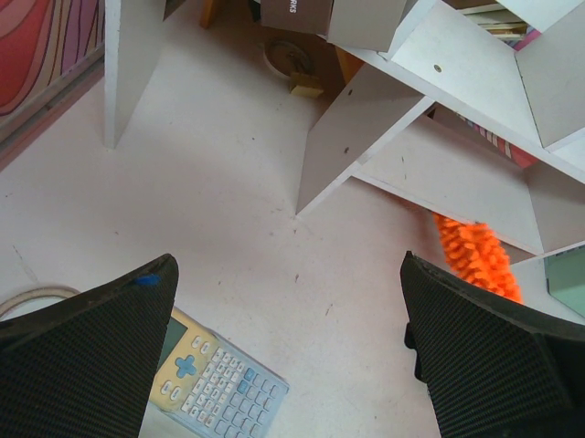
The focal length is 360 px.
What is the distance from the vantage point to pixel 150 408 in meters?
0.32

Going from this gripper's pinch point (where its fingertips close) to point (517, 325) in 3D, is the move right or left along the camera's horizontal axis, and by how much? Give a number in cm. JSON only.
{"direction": "right", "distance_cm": 4.9}

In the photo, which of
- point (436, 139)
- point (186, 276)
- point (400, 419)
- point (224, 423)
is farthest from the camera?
point (436, 139)

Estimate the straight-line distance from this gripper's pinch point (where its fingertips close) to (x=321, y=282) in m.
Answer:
0.32

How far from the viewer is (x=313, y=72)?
61.3 centimetres

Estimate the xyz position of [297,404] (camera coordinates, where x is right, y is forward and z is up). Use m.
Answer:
(0.005, 0.379, -0.198)

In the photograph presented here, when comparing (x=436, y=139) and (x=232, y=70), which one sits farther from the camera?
(x=232, y=70)

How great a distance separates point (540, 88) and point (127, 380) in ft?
1.39

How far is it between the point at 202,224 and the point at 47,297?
165 mm

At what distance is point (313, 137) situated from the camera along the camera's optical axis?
525 millimetres

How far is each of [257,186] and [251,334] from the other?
0.19m

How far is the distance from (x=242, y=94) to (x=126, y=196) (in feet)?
0.78

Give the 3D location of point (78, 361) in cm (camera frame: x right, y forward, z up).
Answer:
(-4.9, 8.1, -3.3)

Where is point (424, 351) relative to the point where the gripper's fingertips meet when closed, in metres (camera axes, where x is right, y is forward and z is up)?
(0.047, -0.027, -0.028)

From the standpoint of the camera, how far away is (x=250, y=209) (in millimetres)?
455

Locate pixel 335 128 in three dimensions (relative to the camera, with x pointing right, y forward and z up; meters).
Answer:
(0.053, 0.453, 0.114)

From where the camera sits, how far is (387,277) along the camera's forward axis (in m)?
0.51

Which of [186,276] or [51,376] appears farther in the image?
[186,276]

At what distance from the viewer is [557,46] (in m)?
0.35

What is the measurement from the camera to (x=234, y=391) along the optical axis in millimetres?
344

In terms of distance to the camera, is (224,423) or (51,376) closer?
(51,376)

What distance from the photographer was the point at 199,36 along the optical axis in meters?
0.54

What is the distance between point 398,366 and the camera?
45.4 centimetres

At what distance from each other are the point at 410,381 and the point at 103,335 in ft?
1.47

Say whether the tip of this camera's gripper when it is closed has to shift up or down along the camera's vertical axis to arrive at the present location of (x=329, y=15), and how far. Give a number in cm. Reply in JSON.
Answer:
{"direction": "up", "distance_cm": 14.2}

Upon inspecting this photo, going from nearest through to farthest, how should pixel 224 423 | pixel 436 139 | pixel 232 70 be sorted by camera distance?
pixel 224 423 < pixel 436 139 < pixel 232 70

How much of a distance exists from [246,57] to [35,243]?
1.311 ft
